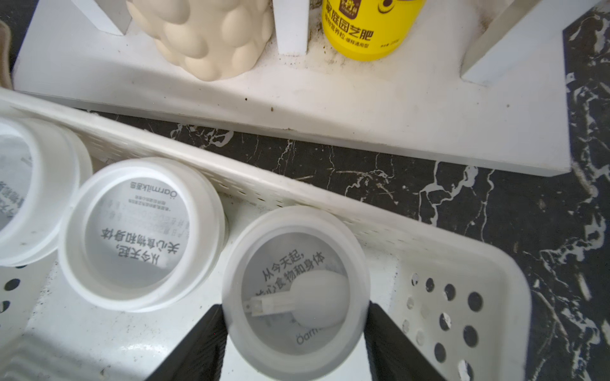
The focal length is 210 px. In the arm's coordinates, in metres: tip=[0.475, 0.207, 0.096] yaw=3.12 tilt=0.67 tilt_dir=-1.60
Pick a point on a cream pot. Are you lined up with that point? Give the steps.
Cream pot: pixel (205, 36)
Where the gripper would land if lowered straight down: (297, 315)
Gap right in the picture ≈ -0.061 m
Gap up in the picture ≈ 0.151 m
Picture right, in the arm's axes = (cos(yaw), sin(yaw)) = (cos(3.12), sin(3.12)) = (-1.000, 0.022)
Picture up, in the arm's axes = (-sin(yaw), cos(yaw)) = (-0.022, -1.000)
Move = gap right * picture right + gap up * picture up = -0.061 * (-1.000, 0.022) + 0.151 * (-0.022, -1.000) = (0.058, -0.152) m
Target = tip + move = (0.475, 0.207) + (0.058, -0.152) = (0.533, 0.055) m
Distance to move = sqrt(0.058^2 + (-0.152)^2) = 0.163 m
Lined up (within 0.02 m)? 0.163 >= 0.02, so no
